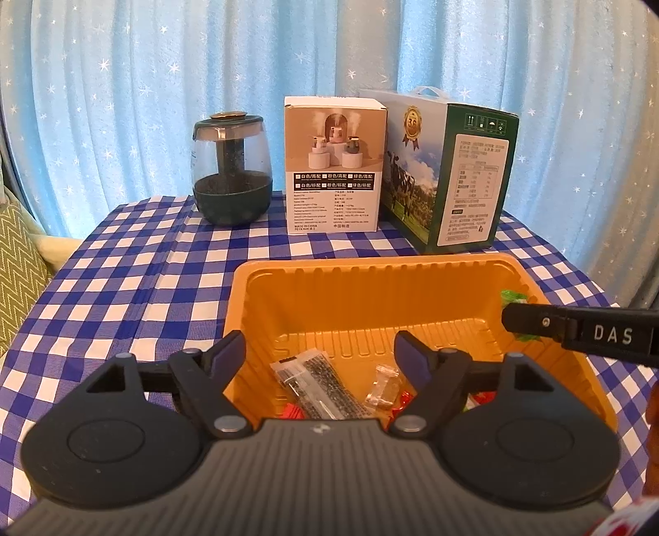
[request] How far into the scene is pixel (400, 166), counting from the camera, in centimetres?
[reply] 41.7
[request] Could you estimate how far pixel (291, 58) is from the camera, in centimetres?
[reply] 60.6
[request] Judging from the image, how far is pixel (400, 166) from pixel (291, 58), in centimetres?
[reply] 42.9
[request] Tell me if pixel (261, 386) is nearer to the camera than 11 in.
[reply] Yes
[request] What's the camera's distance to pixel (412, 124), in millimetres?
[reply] 363
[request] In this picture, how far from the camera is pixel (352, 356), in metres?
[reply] 0.260
